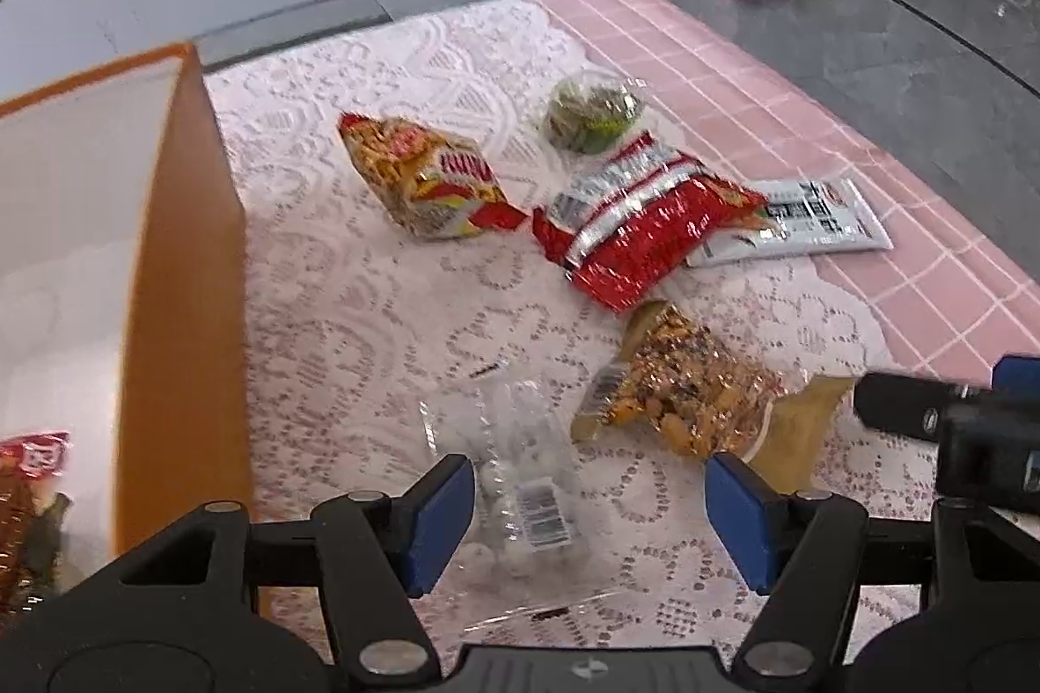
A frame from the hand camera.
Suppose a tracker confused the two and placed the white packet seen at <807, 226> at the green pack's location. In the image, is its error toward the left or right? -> left
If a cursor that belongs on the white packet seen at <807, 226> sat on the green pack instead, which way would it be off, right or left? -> left
